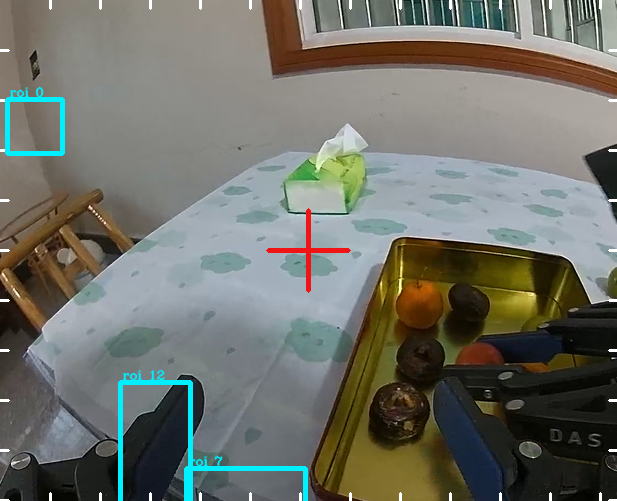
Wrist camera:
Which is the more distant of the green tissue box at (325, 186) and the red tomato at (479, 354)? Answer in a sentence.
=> Measured from the camera, the farther of the green tissue box at (325, 186) and the red tomato at (479, 354) is the green tissue box.
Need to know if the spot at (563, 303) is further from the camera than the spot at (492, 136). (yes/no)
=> no
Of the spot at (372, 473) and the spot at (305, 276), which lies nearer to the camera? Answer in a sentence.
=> Measured from the camera, the closer of the spot at (372, 473) and the spot at (305, 276) is the spot at (372, 473).
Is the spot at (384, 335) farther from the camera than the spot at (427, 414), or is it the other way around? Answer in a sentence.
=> Of the spot at (384, 335) and the spot at (427, 414), the camera is farther from the spot at (384, 335).
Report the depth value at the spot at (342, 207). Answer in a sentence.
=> The distance from the camera to the spot at (342, 207) comes out to 47.0 centimeters.
